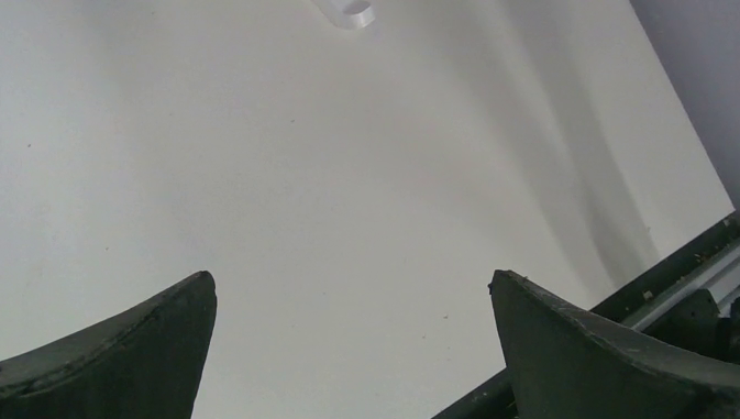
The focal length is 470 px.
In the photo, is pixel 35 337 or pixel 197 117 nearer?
pixel 35 337

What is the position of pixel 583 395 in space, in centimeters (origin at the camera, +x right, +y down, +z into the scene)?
(4.1, 3.6, 9.0)

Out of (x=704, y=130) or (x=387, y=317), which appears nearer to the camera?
(x=387, y=317)

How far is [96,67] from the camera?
365 millimetres

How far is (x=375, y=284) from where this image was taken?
41.4 centimetres

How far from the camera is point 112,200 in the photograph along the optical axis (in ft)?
1.128

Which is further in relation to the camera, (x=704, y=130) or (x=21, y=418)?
(x=704, y=130)

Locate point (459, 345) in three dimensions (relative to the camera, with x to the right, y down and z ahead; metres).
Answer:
(0.081, 0.125, 0.431)

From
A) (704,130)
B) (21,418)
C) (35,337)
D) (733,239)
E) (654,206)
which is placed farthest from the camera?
(704,130)

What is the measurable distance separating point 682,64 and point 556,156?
0.339 metres

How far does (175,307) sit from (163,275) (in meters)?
0.254

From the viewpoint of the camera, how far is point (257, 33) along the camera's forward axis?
0.432m

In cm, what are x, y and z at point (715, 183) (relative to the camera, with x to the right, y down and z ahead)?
(48.8, -3.7, 67.6)

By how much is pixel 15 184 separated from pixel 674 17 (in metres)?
0.840

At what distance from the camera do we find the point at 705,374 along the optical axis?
6.9 centimetres

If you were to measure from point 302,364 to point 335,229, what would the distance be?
11.6 cm

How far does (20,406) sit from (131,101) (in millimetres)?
357

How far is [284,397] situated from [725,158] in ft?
2.398

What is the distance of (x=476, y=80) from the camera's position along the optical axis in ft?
1.748

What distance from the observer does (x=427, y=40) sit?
51.8cm

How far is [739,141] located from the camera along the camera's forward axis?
695 mm

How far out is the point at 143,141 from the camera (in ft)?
1.195

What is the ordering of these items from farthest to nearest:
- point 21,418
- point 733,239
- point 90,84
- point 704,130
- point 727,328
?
point 704,130, point 733,239, point 727,328, point 90,84, point 21,418
